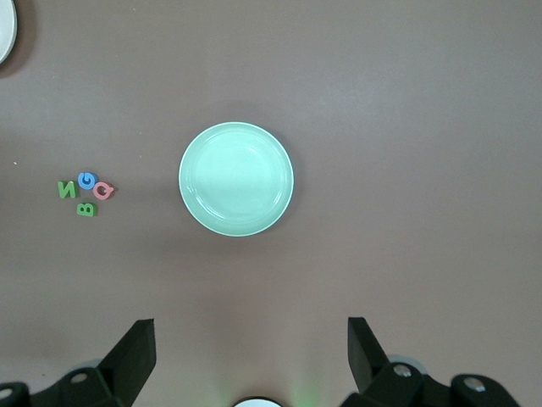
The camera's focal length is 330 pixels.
Distance from the claw tips to the mint plate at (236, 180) is estimated at 43.6 centimeters.
